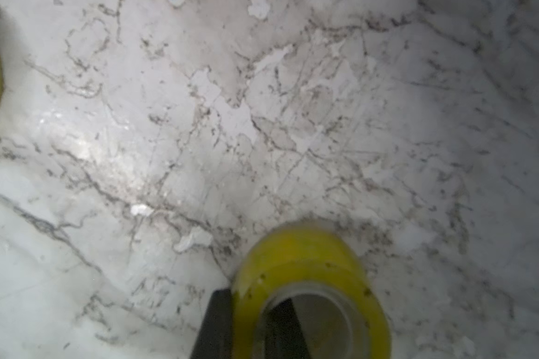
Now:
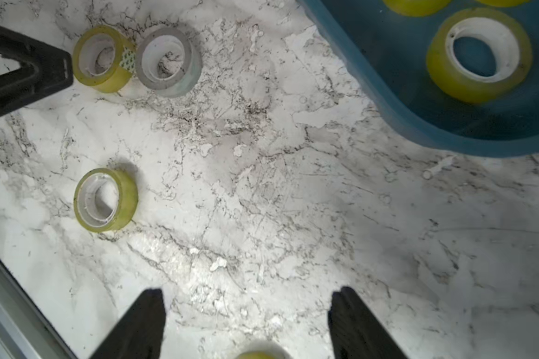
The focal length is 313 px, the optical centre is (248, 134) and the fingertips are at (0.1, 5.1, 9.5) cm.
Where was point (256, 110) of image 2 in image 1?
out of view
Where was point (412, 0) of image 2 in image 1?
out of view
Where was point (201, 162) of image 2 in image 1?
[168, 18]
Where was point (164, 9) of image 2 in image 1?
out of view
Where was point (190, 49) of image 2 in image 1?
out of view
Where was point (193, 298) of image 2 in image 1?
[135, 298]
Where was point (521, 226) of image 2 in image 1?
out of view
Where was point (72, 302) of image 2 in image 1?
out of view
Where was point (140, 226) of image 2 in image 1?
[12, 146]
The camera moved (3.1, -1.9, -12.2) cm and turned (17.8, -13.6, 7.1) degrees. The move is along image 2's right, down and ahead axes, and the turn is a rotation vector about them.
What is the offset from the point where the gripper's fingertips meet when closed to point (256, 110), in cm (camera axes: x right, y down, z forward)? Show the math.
Same point in image 1: out of view, so can't triangulate
Estimated depth: about 22.4 cm
Right of the camera: about 0.6 cm
Down from the camera: about -1.5 cm
Offset = (right, down, depth) - fingertips = (0.6, -1.5, 22.4) - (0.1, 5.1, 9.5) = (0.5, -6.6, 12.9) cm
Would closing now pinch that exact spot? no
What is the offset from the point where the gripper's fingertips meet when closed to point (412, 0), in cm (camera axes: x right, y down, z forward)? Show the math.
Same point in image 1: out of view, so can't triangulate
Estimated depth: about 19.3 cm
Right of the camera: about 10.2 cm
Down from the camera: about -7.7 cm
Offset = (right, down, depth) - fingertips = (10.2, -7.7, 19.3) - (0.1, 5.1, 9.5) = (10.1, -12.8, 9.8) cm
Would closing now pinch that exact spot? no
